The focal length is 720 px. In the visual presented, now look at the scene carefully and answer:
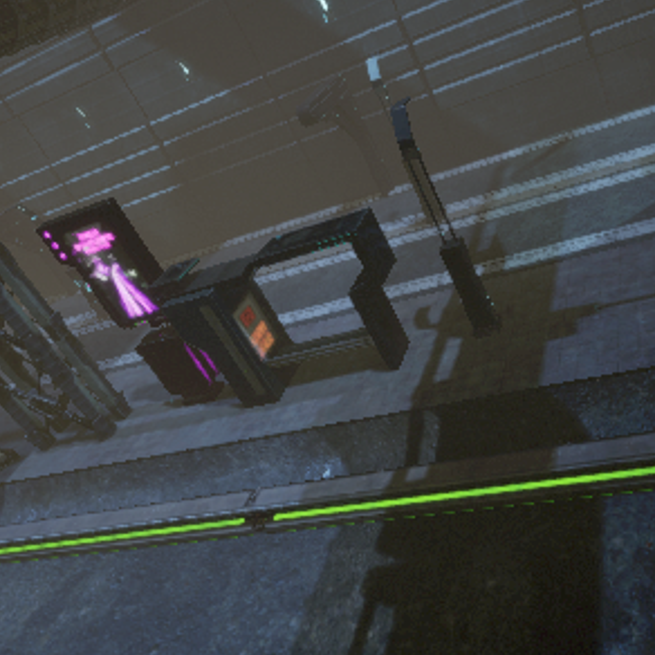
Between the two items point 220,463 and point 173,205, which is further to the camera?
point 173,205

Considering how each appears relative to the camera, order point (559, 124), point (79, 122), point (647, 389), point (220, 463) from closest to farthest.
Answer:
point (647, 389) < point (220, 463) < point (559, 124) < point (79, 122)

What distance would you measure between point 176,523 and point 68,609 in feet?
10.5

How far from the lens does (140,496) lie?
65.6 ft

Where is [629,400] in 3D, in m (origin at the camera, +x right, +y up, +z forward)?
(5.93, -1.41, 13.33)

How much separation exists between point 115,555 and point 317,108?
15.3 m

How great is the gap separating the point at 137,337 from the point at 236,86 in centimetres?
1052

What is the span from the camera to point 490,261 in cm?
1980

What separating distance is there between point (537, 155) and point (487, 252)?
6.64 metres

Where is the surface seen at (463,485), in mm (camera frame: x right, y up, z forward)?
(2686, -3031, 13671)

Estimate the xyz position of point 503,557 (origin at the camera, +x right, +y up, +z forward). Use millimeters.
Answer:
(3210, -4099, 12615)

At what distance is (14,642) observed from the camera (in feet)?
58.8

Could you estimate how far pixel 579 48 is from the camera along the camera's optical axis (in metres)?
23.4

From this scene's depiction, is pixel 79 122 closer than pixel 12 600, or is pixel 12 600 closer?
pixel 12 600

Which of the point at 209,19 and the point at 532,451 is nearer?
the point at 532,451

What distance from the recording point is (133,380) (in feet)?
81.5

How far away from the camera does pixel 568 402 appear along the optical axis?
14.0 m

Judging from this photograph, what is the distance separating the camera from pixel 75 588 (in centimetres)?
1851

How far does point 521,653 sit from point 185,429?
38.2ft

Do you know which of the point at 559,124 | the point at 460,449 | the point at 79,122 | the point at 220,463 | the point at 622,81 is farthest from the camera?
the point at 79,122

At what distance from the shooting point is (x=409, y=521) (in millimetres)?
14574

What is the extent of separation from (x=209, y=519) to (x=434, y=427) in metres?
5.58

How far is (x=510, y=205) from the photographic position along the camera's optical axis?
22412 millimetres
